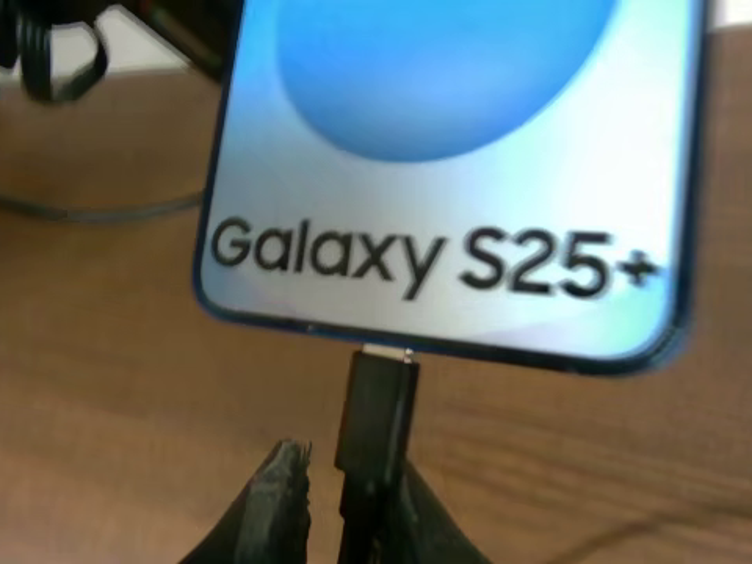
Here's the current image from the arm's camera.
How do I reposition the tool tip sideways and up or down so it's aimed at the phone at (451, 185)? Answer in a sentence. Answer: You point straight at the phone at (451, 185) after moving 0.016 meters right and 0.053 meters up.
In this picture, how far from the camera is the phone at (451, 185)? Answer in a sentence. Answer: The range from the camera to the phone at (451, 185) is 0.072 meters.
